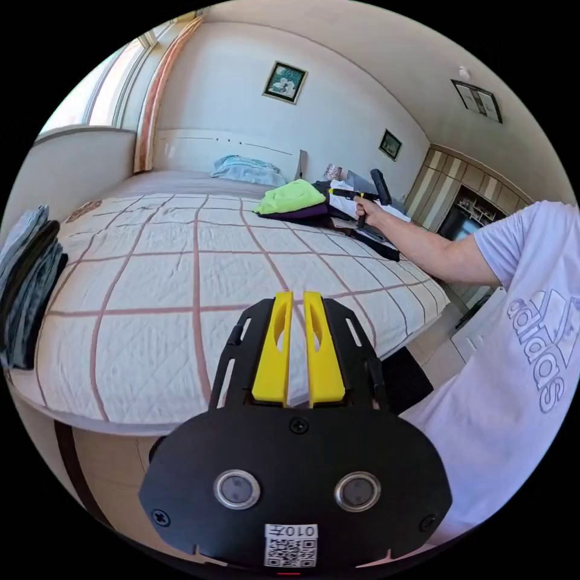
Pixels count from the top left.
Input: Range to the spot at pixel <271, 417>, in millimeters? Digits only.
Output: 49
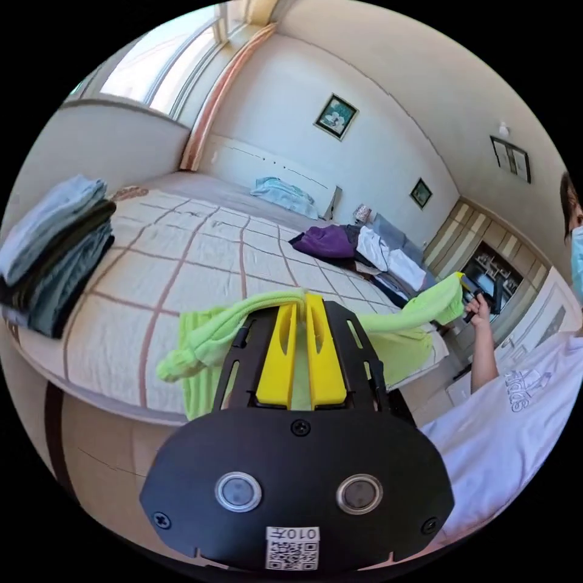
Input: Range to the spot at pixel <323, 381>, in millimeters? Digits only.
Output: 67
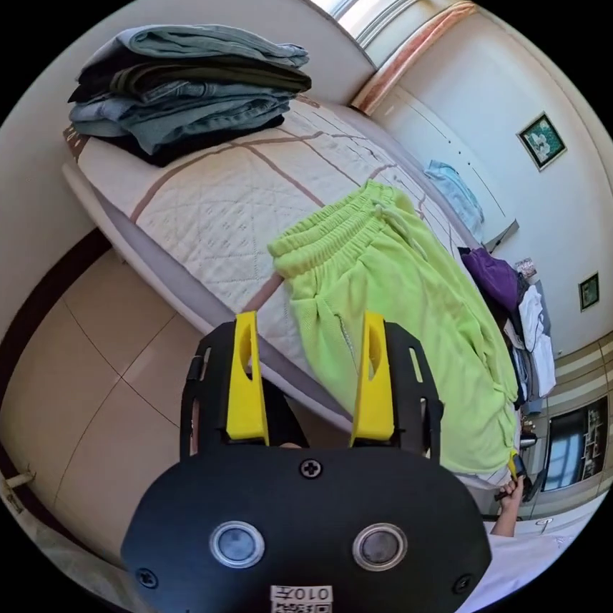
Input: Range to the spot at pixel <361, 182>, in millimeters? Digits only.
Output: 393
